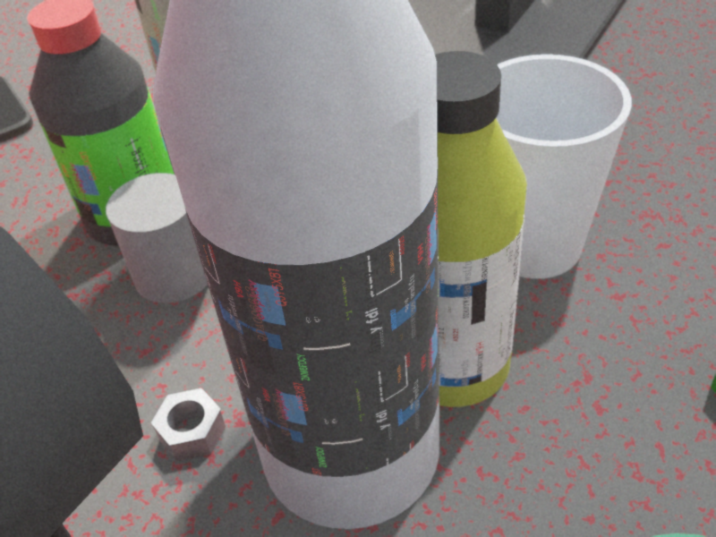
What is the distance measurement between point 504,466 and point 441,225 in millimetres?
115

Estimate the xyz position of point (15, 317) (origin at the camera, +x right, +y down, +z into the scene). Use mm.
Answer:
(-50, 7, 119)

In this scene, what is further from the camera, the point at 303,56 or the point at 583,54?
the point at 583,54

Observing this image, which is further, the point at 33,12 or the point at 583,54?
the point at 583,54

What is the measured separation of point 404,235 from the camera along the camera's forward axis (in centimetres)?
22.9

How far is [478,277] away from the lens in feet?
1.004

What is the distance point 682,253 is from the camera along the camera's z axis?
418 mm

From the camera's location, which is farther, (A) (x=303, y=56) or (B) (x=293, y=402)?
(B) (x=293, y=402)

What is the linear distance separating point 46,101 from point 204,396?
0.161 m

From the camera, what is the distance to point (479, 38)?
21.92 inches

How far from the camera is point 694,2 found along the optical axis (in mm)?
587

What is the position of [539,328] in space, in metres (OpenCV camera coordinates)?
(0.086, 0.029, 0.391)

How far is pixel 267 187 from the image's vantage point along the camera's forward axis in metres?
0.202

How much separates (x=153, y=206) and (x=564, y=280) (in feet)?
0.672

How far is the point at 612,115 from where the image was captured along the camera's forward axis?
375 mm

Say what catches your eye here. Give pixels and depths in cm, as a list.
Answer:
- cup [564,166]: 35.1 cm
- bottle [92,110]: 39.2 cm

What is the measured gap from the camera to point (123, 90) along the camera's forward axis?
39.9cm

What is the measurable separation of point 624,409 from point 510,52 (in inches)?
10.81
